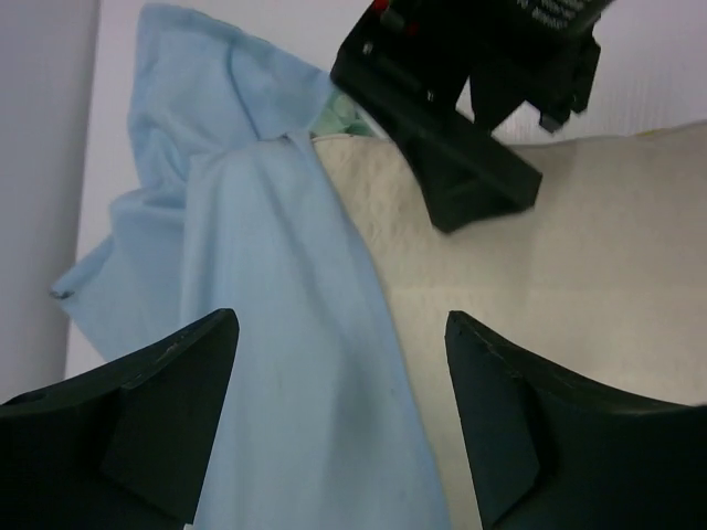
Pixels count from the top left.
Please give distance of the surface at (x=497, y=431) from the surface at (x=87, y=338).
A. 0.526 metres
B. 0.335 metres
A
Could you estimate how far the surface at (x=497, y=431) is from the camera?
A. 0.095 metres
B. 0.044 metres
A
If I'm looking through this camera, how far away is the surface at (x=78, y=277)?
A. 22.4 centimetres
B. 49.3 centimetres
B
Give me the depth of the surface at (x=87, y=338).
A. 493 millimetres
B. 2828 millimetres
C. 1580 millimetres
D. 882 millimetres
A
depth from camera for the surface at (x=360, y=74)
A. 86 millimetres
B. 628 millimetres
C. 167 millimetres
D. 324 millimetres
C
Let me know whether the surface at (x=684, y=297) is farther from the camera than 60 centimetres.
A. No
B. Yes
A
